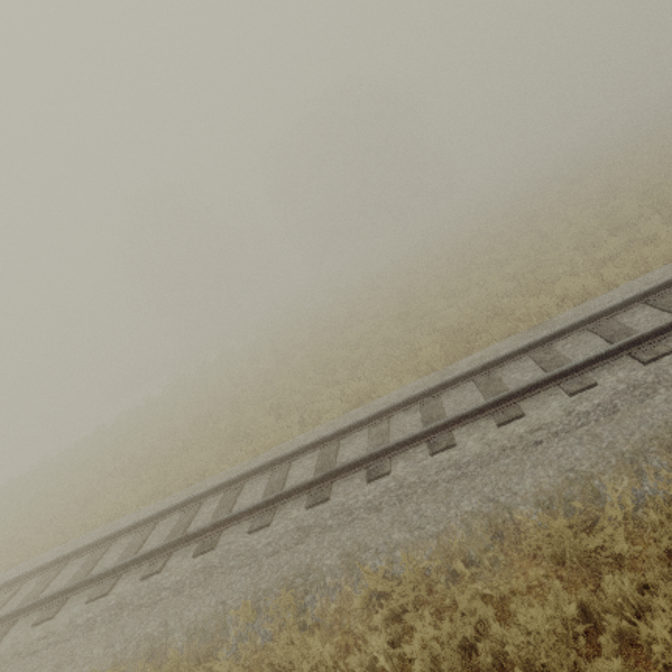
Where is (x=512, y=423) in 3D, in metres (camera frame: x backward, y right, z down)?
(-7.46, 2.54, 1.24)

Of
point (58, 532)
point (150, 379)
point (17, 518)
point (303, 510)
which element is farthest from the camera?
point (150, 379)

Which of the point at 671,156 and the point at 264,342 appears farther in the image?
the point at 264,342

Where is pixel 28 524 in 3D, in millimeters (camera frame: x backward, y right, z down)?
(-18010, -10966, 6660)

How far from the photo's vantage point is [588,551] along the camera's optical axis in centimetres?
525

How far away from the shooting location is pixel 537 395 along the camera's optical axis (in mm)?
7841

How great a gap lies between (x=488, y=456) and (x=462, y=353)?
4.86m

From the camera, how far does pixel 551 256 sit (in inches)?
615

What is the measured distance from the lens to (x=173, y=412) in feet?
80.1

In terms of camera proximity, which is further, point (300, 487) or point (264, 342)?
point (264, 342)

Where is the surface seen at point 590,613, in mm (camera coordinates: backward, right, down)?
(-4997, 2374, 2580)

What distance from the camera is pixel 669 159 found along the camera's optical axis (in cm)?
1984

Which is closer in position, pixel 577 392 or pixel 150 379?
pixel 577 392

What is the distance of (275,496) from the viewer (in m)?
8.62

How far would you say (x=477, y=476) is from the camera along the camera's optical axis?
22.9 feet

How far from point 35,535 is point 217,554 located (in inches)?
456

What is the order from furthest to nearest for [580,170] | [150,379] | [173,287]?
[173,287] > [150,379] > [580,170]

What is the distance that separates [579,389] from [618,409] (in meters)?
0.62

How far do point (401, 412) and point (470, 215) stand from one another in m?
29.5

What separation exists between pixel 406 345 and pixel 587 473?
9.31 metres
